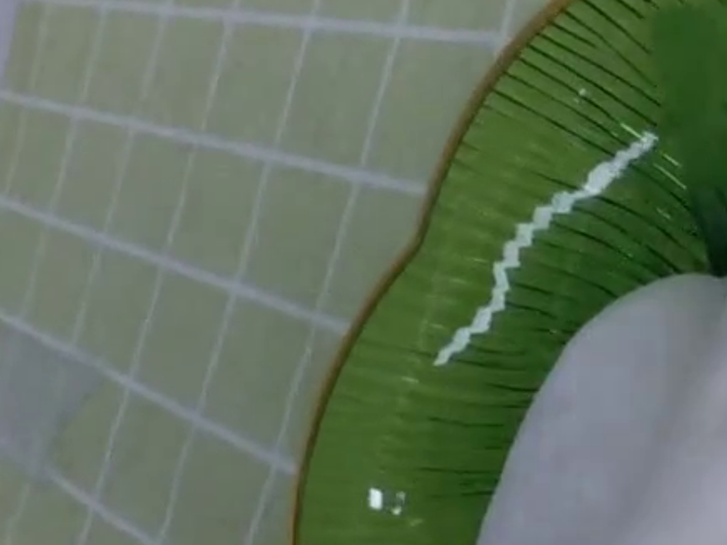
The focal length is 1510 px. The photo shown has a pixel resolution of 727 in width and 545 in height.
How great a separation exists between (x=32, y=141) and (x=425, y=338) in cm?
32.3

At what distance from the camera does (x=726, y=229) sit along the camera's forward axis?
0.875 ft

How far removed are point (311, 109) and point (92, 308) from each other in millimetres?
128

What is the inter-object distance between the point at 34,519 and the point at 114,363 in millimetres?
65

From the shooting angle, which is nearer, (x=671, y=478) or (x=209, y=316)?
(x=671, y=478)

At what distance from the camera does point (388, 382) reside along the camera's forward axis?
0.319 meters

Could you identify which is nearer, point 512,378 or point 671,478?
point 671,478

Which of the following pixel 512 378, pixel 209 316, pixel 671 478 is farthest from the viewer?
pixel 209 316

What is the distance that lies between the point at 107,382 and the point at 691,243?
26.6cm

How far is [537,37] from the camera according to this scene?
0.961 ft

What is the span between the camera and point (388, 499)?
315 mm

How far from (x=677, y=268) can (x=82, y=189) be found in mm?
312

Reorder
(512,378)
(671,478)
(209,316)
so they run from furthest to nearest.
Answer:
(209,316), (512,378), (671,478)

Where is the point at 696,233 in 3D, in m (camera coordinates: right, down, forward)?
(0.062, -0.008, 0.278)

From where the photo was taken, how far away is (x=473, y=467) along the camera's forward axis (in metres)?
0.313

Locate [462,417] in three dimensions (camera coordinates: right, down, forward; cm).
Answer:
(2.0, 3.0, 31.6)

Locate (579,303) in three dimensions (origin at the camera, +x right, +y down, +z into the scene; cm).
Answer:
(4.3, 0.6, 30.4)

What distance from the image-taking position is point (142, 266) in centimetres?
50.1

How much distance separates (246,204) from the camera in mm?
456

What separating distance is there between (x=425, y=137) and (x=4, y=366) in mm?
244

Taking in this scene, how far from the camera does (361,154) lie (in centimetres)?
41.2

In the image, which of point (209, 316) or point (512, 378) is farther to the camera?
point (209, 316)

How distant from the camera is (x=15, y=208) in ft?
1.969
